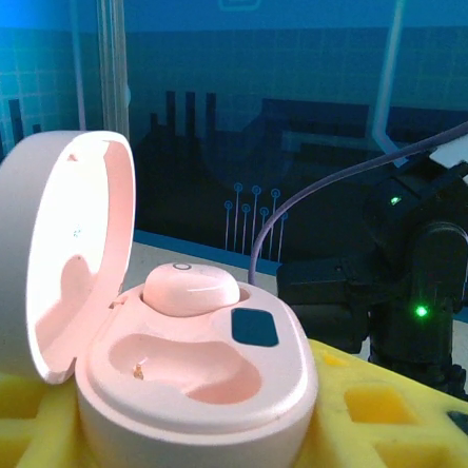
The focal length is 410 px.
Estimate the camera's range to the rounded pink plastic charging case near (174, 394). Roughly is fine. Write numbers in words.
six centimetres
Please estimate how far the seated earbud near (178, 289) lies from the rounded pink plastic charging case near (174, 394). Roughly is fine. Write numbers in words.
three centimetres
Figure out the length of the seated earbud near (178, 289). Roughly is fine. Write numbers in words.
two centimetres
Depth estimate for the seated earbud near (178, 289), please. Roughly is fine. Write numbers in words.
eight centimetres
